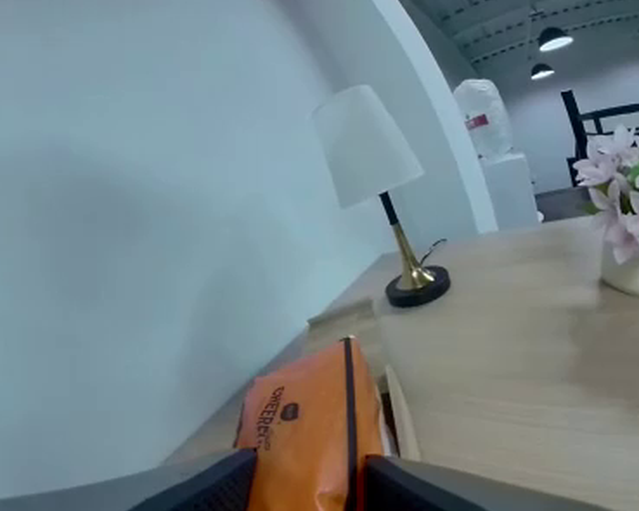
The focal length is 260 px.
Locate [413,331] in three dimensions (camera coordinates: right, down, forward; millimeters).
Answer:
(149, 116, 388)

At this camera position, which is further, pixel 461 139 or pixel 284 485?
pixel 461 139

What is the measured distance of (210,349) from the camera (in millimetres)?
435

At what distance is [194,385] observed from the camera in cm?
39.4

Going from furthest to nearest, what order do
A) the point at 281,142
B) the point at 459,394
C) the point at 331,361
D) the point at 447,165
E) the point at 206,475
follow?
the point at 447,165
the point at 281,142
the point at 459,394
the point at 331,361
the point at 206,475

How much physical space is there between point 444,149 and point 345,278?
0.608m

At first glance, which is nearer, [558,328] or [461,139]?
[558,328]

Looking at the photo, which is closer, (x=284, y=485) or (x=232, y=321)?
(x=284, y=485)

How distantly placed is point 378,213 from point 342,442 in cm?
88.1

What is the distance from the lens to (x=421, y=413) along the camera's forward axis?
23.4 centimetres

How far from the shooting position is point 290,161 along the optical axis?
2.251 ft

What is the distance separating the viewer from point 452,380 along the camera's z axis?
25.8 centimetres

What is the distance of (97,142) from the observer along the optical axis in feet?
1.260

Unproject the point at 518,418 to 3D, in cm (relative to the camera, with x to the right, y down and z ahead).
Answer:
(18.6, 13.7, 17.4)

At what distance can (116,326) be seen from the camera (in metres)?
0.341

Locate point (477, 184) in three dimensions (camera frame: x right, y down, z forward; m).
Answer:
(0.688, -0.341, 1.093)

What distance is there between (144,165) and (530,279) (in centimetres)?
69.2

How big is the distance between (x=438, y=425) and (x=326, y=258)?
1.706 feet

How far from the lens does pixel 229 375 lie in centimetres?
44.3

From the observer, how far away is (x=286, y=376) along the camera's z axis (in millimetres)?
126

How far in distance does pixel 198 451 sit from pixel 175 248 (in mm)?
348

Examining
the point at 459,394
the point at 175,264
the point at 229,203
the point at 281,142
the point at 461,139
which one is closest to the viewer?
the point at 459,394

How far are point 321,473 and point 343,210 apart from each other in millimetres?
748
